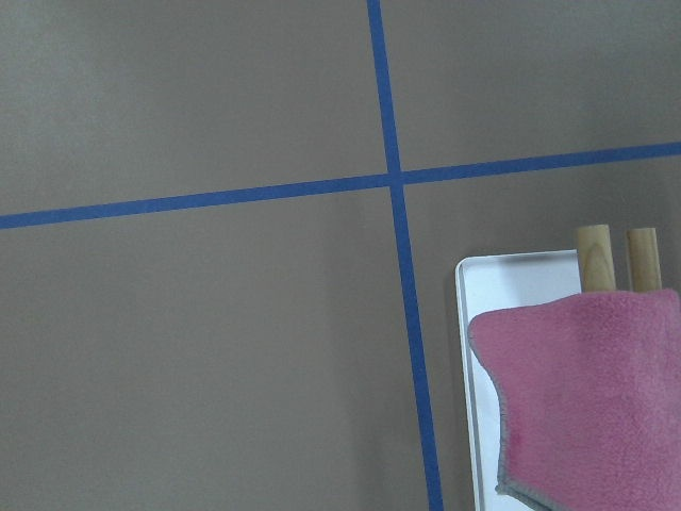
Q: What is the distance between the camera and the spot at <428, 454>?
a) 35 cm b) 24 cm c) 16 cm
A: a
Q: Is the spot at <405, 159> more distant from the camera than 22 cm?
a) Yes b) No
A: a
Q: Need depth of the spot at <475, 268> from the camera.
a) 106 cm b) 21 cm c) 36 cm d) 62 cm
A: c
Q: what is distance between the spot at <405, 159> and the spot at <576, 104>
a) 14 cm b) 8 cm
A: a
